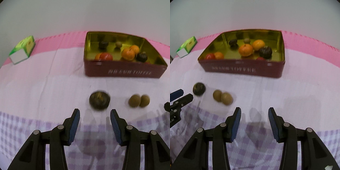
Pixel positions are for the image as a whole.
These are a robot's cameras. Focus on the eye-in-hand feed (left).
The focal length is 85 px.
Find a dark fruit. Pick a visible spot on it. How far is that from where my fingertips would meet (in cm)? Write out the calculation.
Where the fingertips would meet: at (94, 110), depth: about 13.1 cm
Dark fruit: at (99, 100), depth: about 14.2 cm
Ahead = object depth - fingertip depth = 14.2 - 13.1 = 1.1 cm
Right of the fingertips: about 0.9 cm
Down from the fingertips: about -1.4 cm
Distance = sqrt(ahead^2 + right^2 + down^2) = sqrt(1.1^2 + 0.9^2 + (-1.4)^2) = 2.0 cm
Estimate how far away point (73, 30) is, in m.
0.339
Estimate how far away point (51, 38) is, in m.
0.328
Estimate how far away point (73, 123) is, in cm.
8.3
